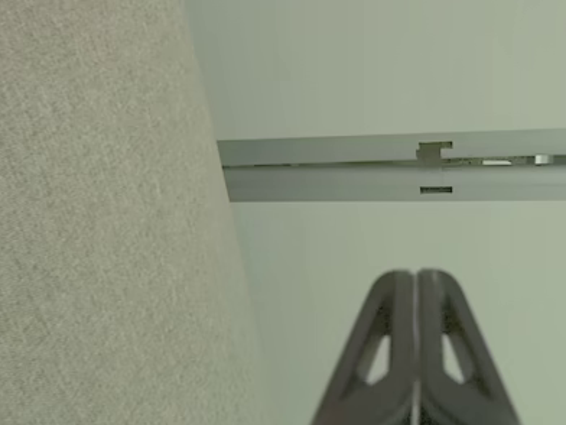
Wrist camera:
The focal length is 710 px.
In three-dimensional space, how far apart are the surface at (436, 188) and the surface at (96, 109)? I need it in mm.
Answer: 503
What's the difference between how far the surface at (436, 188) is and how far the surface at (19, 273) is from the camera? I need it in mm.
Answer: 494
Depth of the surface at (181, 94) minus depth of the surface at (96, 109)? I need it in mm.
Answer: 82
distance the surface at (371, 51) and the surface at (181, 94)
I need it in mm.
Answer: 358
I'd like to know the distance between the surface at (19, 273) and the surface at (35, 406). I need it in mm.
Answer: 44
The surface at (35, 406) — depth? I need it in mm.
Answer: 239
Compare the depth of the surface at (371, 51) and the surface at (41, 207). Which is farther?
Answer: surface at (371, 51)
